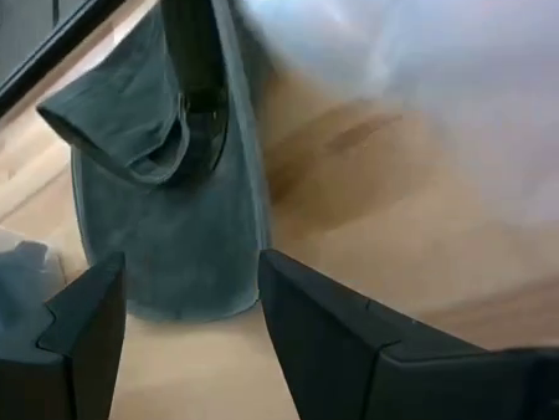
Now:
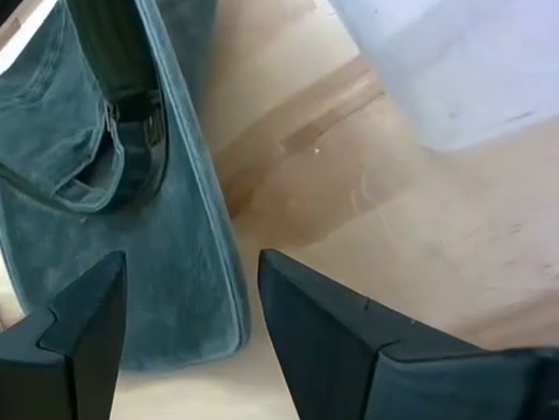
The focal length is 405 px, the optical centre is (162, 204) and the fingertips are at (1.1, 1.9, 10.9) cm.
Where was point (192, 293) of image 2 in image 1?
[231, 257]
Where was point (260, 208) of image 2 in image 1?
[299, 195]
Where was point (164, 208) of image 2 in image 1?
[216, 185]
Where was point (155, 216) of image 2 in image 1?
[208, 192]
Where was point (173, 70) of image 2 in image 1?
[238, 70]
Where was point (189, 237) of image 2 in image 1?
[235, 211]
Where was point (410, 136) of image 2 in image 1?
[432, 147]
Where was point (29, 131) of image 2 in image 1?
[112, 114]
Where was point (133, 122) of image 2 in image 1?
[200, 113]
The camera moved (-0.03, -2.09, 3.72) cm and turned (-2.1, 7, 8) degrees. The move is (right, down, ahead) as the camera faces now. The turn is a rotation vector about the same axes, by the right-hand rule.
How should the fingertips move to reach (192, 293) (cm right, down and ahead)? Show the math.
Same point in image 1: (231, 257)
Lens distortion: small
Corrected for the turn = (231, 257) rotated by (2.1, -7, -8) degrees = (186, 235)
Shift in y = 235 - 293 = -58 px
Pixels from centre = 235 - 204 = 31 px
Depth = (focal length × move down - pixels from centre × move ahead) / shift = (405 × (-2.09) - 31 × 3.72) / (-58) = (-846.45 - 115.32) / (-58) = -961.77 / (-58) = 16.6 cm
Right of the camera = (x - centre x) × depth / focal length = (192 - 162) × 16.6 / 405 = 1.2 cm
Down from the camera = (y - centre y) × depth / focal length = (293 - 204) × 16.6 / 405 = 3.6 cm
Offset = (right, down, depth) - fingertips = (1.2, 3.6, 16.6) - (1.1, 1.9, 10.9) = (0.1, 1.7, 5.7) cm
Would closing now pinch that exact spot? no
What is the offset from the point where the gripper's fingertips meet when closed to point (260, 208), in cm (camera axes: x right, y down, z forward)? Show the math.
Same point in image 1: (299, 195)
Lens distortion: small
Corrected for the turn = (299, 195) rotated by (2.1, -7, -8) degrees = (243, 166)
Shift in y = 166 - 208 = -42 px
Pixels from centre = 166 - 204 = -38 px
Depth = (focal length × move down - pixels from centre × move ahead) / shift = (405 × (-2.09) - (-38) × 3.72) / (-42) = (-846.45 - (-141.36)) / (-42) = -705.09 / (-42) = 16.8 cm
Right of the camera = (x - centre x) × depth / focal length = (260 - 162) × 16.8 / 405 = 4.1 cm
Down from the camera = (y - centre y) × depth / focal length = (208 - 204) × 16.8 / 405 = 0.2 cm
Offset = (right, down, depth) - fingertips = (4.1, 0.2, 16.8) - (1.1, 1.9, 10.9) = (3.0, -1.7, 5.9) cm
Would closing now pinch that exact spot? no
